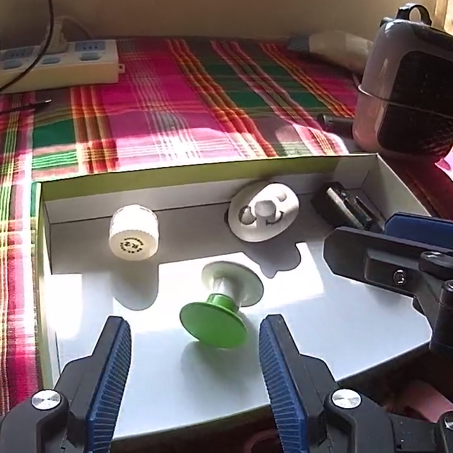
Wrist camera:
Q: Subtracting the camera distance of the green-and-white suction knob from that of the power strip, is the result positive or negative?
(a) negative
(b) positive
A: b
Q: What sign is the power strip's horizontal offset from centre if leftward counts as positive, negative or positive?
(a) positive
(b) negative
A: a
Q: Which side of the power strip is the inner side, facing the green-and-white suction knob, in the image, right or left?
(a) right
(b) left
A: a
